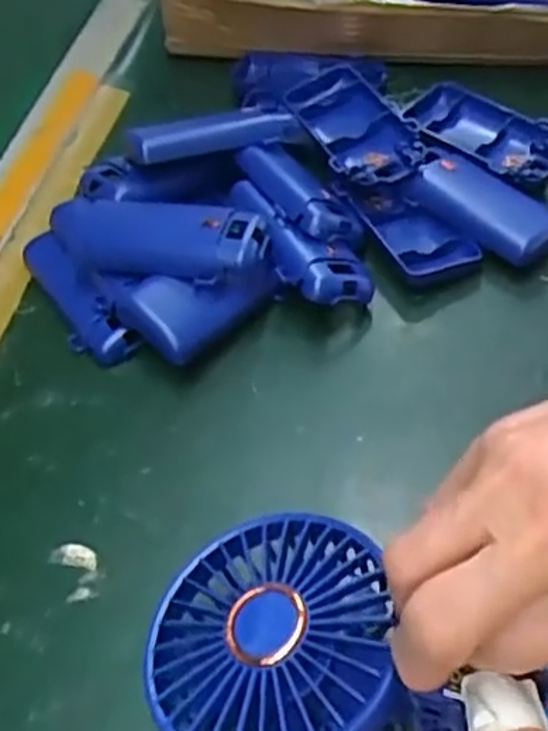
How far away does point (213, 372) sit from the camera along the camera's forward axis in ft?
1.225

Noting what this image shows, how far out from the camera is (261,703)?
238 millimetres

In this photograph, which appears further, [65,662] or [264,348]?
[264,348]

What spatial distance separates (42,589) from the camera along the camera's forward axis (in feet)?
1.058

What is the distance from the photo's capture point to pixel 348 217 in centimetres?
39.8

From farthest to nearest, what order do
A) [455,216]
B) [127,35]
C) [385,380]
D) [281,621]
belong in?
[127,35] > [455,216] > [385,380] > [281,621]

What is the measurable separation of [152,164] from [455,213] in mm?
159

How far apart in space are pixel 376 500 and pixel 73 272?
0.189m

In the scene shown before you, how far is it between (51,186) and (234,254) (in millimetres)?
158

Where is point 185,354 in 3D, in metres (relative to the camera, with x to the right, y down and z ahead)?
(-0.040, -0.005, 0.362)

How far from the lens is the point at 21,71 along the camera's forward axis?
811mm

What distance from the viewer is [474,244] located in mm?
398

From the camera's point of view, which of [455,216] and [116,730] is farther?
[455,216]

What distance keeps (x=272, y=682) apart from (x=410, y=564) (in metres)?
0.061

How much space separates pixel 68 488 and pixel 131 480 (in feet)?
0.090

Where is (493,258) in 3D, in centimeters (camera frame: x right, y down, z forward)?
(11.1, -5.4, 39.3)

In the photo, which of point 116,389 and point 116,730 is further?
point 116,389

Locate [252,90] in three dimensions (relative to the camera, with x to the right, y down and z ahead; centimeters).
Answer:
(-1.3, -17.2, 49.1)

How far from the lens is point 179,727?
24.4cm

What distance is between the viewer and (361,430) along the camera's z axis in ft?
1.131

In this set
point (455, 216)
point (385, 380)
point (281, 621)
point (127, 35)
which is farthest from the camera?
point (127, 35)

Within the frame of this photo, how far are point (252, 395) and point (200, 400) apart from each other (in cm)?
2.5

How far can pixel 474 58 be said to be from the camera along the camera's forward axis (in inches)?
19.65
